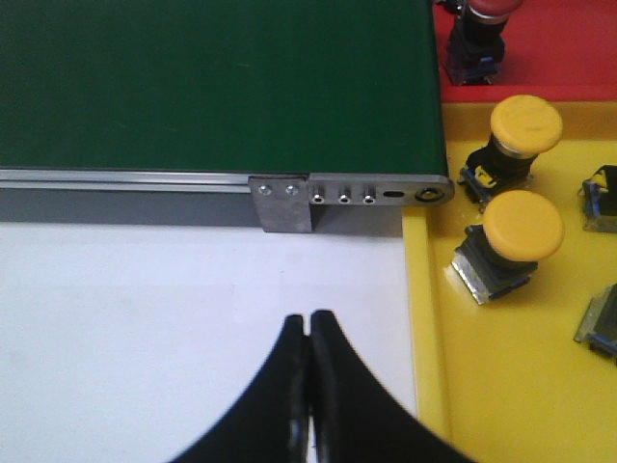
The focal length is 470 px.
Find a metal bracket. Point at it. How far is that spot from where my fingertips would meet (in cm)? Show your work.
Where the fingertips would meet: pixel (317, 350), depth ≈ 11.7 cm
Metal bracket: pixel (280, 195), depth ≈ 27.8 cm
Ahead = object depth - fingertip depth = 27.8 - 11.7 = 16.1 cm
Right of the fingertips ≈ -1.8 cm
Down from the fingertips ≈ -4.7 cm
Total distance = √(ahead² + right² + down²) = √(16.1² + (-1.8)² + (-4.7)²) = 16.9 cm
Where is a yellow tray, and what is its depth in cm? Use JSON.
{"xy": [511, 390], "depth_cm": 27.4}
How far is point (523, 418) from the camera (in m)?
0.27
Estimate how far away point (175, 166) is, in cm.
27.2
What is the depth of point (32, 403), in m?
0.28
